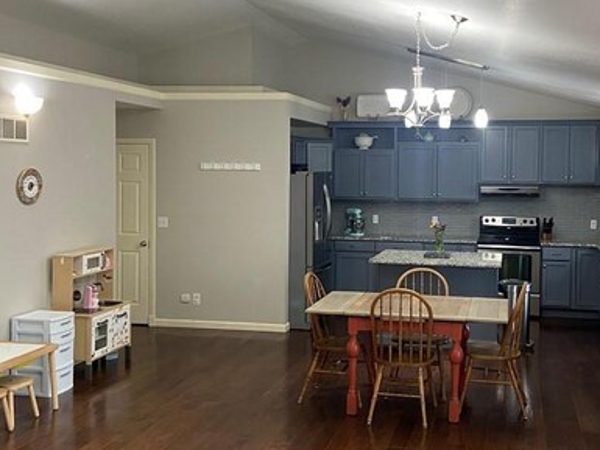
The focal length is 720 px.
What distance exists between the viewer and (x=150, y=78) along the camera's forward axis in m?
8.23

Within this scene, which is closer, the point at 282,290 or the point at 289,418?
the point at 289,418

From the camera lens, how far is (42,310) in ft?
19.1

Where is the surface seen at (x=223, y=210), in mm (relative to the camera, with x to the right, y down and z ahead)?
(-788, -150, 7615)

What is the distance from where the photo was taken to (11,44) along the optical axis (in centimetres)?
628

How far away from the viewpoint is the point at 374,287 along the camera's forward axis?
678 centimetres

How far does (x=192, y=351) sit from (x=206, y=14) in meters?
3.33

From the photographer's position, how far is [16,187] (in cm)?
551

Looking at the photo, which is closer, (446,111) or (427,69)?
(446,111)

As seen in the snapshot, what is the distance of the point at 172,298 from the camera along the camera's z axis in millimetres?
7835

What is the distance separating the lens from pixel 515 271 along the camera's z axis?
25.1ft

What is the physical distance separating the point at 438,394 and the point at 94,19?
14.9 feet

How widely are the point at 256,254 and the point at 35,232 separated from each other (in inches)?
94.2

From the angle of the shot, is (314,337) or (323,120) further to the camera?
(323,120)

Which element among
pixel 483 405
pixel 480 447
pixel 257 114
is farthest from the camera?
pixel 257 114

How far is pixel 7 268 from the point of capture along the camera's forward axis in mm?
5483

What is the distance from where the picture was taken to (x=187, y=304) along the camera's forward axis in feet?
25.6

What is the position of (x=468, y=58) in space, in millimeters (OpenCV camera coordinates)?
(1573, -1561, 6535)

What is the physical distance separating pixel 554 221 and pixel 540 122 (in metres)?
1.22

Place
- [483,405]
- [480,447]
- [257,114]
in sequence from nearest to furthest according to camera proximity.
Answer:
1. [480,447]
2. [483,405]
3. [257,114]

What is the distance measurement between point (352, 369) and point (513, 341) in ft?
3.68

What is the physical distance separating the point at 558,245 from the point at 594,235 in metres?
0.73

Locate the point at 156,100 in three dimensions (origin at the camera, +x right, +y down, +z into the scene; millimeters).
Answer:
(-1476, -1299, 7590)
